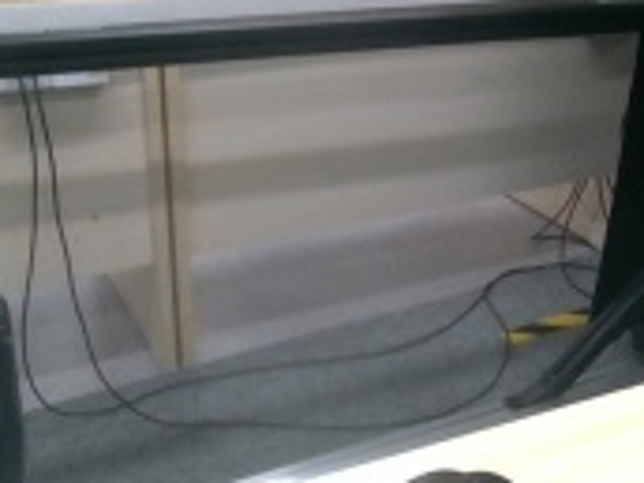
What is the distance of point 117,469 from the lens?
1.40 m

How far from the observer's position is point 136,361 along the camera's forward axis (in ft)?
5.52

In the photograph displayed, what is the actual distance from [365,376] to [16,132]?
0.82m

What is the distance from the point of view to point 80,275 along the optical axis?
141.2 cm

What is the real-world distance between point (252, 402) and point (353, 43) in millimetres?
808

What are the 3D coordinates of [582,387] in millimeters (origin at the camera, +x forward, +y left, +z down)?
(1636, -529, 297)

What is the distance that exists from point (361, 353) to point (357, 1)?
30.42 inches

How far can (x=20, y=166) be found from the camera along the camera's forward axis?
50.61 inches

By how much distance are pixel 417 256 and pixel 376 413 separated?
25.41 inches

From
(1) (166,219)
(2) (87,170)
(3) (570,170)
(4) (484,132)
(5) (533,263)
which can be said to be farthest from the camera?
(5) (533,263)

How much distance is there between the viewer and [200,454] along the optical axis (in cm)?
144.8

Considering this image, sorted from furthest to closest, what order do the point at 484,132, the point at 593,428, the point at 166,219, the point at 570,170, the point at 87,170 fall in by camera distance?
the point at 570,170 > the point at 484,132 > the point at 166,219 > the point at 87,170 > the point at 593,428

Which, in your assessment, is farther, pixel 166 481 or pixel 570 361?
pixel 570 361

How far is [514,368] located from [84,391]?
886 millimetres

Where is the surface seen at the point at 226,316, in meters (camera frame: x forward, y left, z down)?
(1.835, 0.215, 0.170)

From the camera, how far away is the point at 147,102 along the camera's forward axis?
4.427ft

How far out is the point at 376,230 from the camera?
88.76 inches

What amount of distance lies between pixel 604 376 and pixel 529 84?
2.066 ft

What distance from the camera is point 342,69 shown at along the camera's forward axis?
1.50 metres

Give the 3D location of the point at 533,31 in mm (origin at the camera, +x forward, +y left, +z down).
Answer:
(1150, -297, -294)

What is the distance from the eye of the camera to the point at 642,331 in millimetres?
1662

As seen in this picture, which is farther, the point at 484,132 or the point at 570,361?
the point at 484,132

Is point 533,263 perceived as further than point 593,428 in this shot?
Yes
